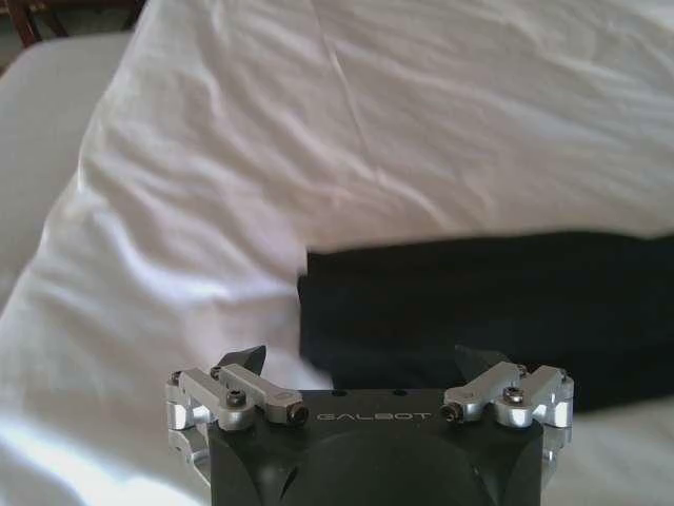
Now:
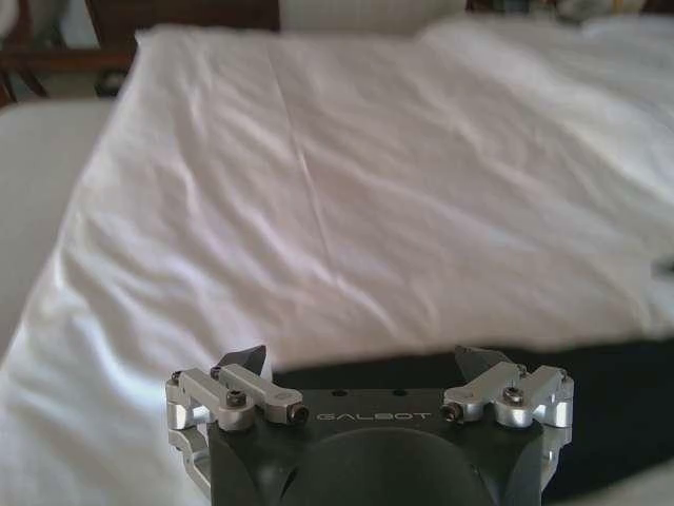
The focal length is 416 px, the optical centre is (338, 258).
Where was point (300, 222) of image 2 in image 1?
[334, 119]
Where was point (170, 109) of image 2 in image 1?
[191, 22]
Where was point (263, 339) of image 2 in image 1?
[295, 233]
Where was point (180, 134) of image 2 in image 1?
[202, 44]
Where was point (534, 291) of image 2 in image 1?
[610, 182]
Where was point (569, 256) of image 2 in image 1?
[652, 146]
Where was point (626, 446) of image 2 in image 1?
out of view
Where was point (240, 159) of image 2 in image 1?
[267, 63]
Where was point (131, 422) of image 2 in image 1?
[154, 313]
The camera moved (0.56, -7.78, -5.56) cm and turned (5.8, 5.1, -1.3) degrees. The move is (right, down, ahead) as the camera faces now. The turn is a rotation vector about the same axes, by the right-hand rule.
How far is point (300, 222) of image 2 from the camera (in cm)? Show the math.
Match in image 1: (334, 119)
Lens distortion: small
Without the rotation = (334, 119) rotated by (-5.8, -5.1, 1.3) degrees = (300, 163)
Shift in y = 163 - 222 = -59 px
Pixels from centre = 163 - 258 = -95 px
Depth = (focal length * move down - pixels from centre * move ahead) / shift = (416 * (-7.78) - (-95) * (-5.56)) / (-59) = (-3236.48 - 528.2) / (-59) = -3764.68 / (-59) = 63.8 cm
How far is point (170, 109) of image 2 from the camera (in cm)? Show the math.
Match in image 1: (191, 22)
Lens distortion: small
Without the rotation = (191, 22) rotated by (-5.8, -5.1, 1.3) degrees = (162, 64)
Shift in y = 64 - 109 = -45 px
Pixels from centre = 64 - 258 = -194 px
Depth = (focal length * move down - pixels from centre * move ahead) / shift = (416 * (-7.78) - (-194) * (-5.56)) / (-45) = (-3236.48 - 1078.64) / (-45) = -4315.12 / (-45) = 95.9 cm
